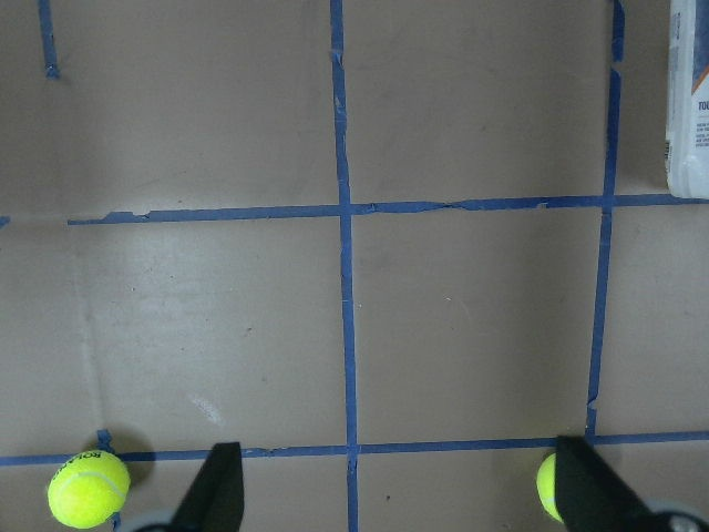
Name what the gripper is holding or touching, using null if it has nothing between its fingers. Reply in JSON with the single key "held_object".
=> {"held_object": null}
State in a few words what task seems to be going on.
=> Picking up tennis balls
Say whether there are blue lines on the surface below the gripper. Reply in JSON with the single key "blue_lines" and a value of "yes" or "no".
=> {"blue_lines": "yes"}
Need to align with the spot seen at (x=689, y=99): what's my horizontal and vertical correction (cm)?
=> Right: 24.6 centimetres, then up: 16.6 centimetres
